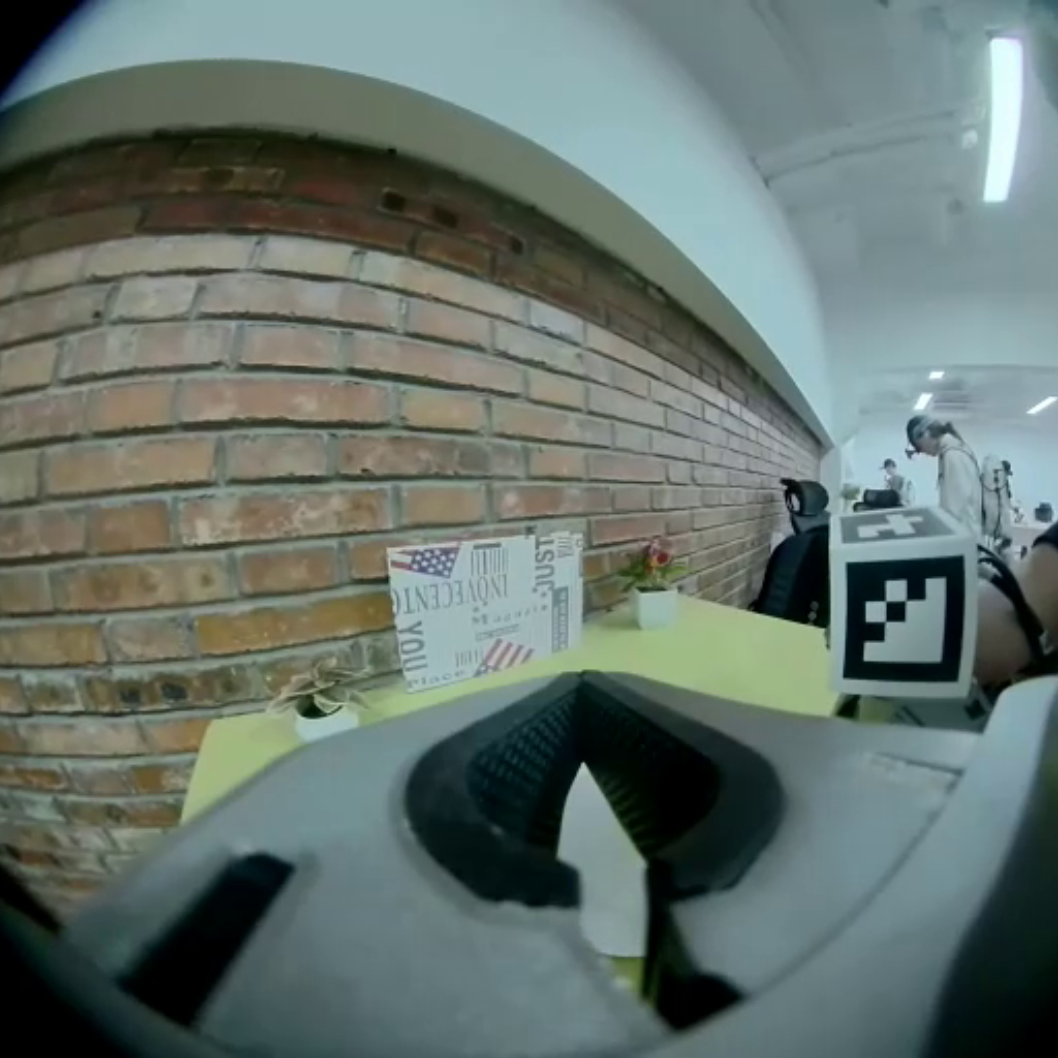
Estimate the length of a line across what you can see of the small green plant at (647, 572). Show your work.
True size ~ 9.2 cm
Opposite edges: (629, 588), (672, 552)
Apparent size = sqrt((672 - 629)**2 + (588 - 552)**2) = 56 px
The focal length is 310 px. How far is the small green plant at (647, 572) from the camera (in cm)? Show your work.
Depth = focal length * true size / apparent size = 310 * 9.2 / 56 = 50.9 cm
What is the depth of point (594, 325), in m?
0.507
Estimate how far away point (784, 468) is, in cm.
141.5
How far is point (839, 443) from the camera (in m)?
2.234
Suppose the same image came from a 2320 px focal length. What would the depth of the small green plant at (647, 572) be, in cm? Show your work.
Depth = focal length * true size / apparent size = 2320 * 9.2 / 56 = 381.1 cm
